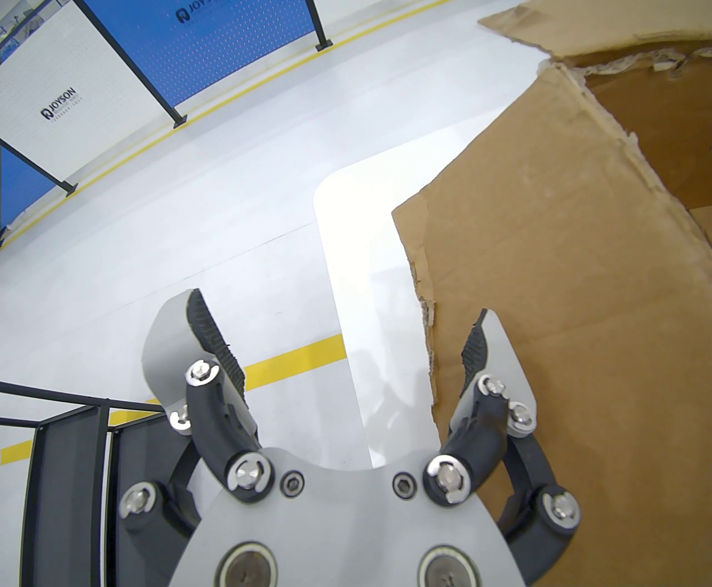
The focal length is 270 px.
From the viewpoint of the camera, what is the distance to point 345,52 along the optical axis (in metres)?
1.94

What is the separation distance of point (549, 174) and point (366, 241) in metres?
0.20

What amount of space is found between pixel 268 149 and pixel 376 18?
5.286 ft

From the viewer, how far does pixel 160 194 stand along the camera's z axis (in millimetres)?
1817

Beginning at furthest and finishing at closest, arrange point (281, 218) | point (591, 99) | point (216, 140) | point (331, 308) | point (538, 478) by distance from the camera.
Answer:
1. point (216, 140)
2. point (281, 218)
3. point (331, 308)
4. point (591, 99)
5. point (538, 478)

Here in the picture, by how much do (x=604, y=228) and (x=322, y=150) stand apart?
1631 mm

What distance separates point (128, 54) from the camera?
1.84m

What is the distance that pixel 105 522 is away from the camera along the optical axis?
0.79 metres

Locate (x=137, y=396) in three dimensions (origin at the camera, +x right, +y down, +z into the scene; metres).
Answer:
(-0.935, 0.428, 1.150)

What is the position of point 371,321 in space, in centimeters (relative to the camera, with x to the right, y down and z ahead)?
(2.4, 2.0, 25.8)

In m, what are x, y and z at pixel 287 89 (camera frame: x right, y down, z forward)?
(-0.433, -1.571, 1.922)

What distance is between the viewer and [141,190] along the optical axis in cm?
192.7

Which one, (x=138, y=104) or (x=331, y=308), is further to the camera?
(x=138, y=104)

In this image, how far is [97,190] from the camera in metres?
2.20

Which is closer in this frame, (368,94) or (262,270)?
(262,270)

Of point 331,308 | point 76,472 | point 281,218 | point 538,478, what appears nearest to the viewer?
point 538,478

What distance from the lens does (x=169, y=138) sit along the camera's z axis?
2179 millimetres

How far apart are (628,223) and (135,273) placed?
1.96 meters

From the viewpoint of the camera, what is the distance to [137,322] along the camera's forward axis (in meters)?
1.34

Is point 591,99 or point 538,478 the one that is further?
point 591,99

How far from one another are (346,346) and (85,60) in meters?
3.14

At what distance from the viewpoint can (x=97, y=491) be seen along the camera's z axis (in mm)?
589

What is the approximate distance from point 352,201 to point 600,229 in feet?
0.88
